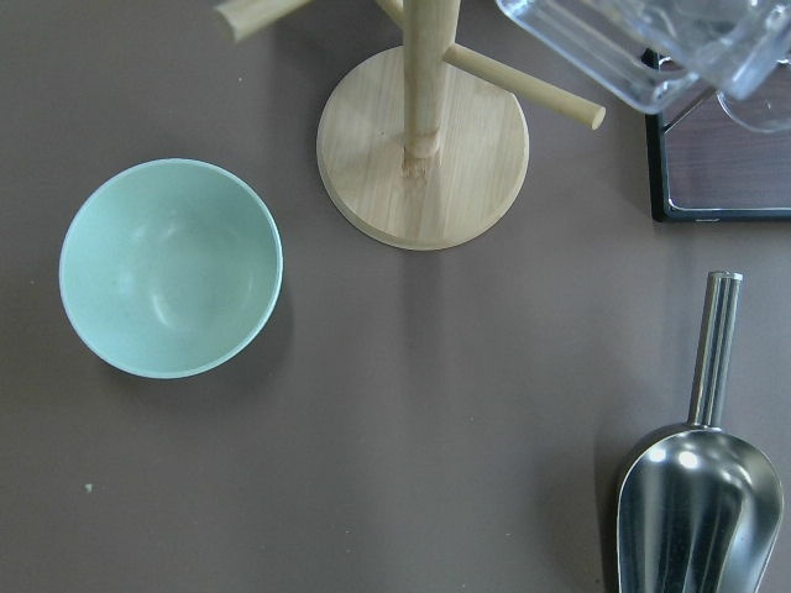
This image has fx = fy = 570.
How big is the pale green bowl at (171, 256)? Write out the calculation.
Real size ≈ 13.4 cm
Edge pixels: (59, 268), (282, 268)
Size in the image = 282 - 59 = 223 px
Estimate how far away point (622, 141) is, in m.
0.413
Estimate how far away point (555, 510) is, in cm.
37.7
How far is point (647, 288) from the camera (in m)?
0.397
